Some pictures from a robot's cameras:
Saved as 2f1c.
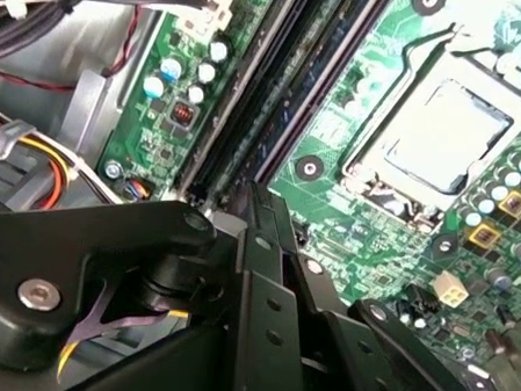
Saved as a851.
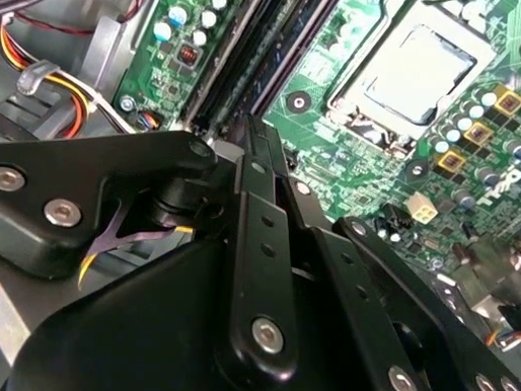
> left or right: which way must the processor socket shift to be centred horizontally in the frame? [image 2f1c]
left
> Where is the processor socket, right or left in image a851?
right
